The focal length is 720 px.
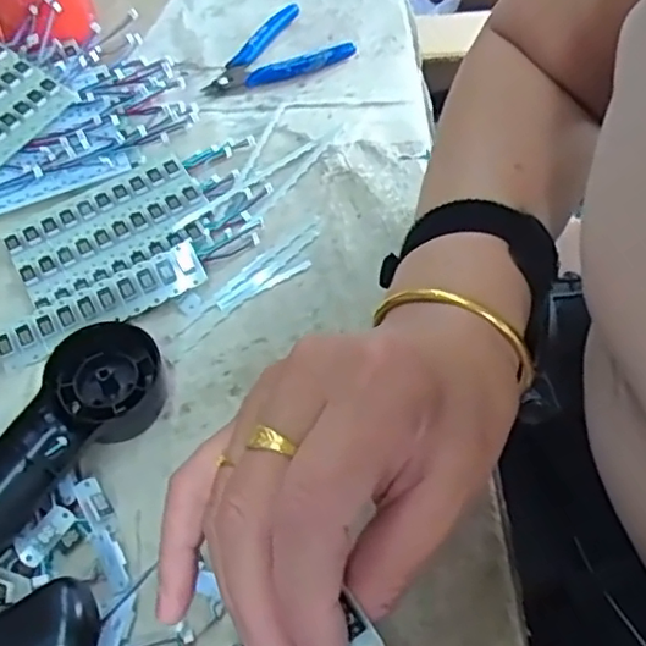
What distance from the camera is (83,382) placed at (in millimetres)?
393

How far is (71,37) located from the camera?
0.562 metres

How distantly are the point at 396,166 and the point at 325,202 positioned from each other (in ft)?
0.192

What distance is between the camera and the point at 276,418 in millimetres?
214

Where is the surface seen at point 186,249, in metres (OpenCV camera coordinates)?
(-0.085, -0.045, 0.443)

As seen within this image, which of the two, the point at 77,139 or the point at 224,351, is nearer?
the point at 224,351

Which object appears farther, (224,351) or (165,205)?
(165,205)

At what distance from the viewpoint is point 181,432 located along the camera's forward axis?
390mm

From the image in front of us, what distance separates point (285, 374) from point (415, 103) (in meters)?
0.369

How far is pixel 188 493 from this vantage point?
9.45 inches

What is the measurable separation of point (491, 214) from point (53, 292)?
0.887 ft

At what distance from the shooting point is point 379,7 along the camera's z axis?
613mm

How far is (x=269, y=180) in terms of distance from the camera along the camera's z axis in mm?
491

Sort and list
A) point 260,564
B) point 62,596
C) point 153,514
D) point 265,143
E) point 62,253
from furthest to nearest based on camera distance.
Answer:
1. point 265,143
2. point 62,253
3. point 153,514
4. point 62,596
5. point 260,564

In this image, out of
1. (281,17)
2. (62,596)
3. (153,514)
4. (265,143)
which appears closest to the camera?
(62,596)

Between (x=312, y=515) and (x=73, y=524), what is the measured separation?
213 mm

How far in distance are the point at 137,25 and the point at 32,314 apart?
0.947 ft

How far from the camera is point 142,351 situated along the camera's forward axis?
399mm

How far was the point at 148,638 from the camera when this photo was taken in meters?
0.330

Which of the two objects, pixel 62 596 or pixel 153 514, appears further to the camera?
pixel 153 514

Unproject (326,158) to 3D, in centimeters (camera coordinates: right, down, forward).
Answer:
(0.2, -11.6, 50.7)

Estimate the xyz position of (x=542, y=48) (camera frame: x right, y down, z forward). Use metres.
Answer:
(0.102, -0.128, 0.340)

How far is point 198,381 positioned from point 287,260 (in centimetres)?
10.0
